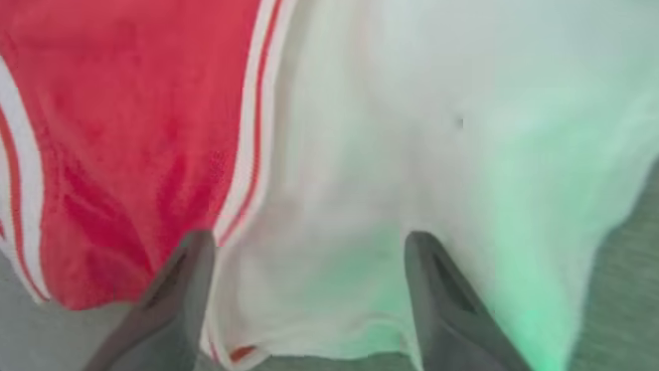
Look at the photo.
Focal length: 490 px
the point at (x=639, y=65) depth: 0.104 meters
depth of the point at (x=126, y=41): 0.136 meters
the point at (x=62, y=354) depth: 0.176 meters
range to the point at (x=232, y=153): 0.128 meters
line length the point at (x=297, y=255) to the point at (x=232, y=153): 0.031 meters
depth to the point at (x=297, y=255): 0.126 meters
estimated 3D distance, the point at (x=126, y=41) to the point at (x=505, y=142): 0.105 meters
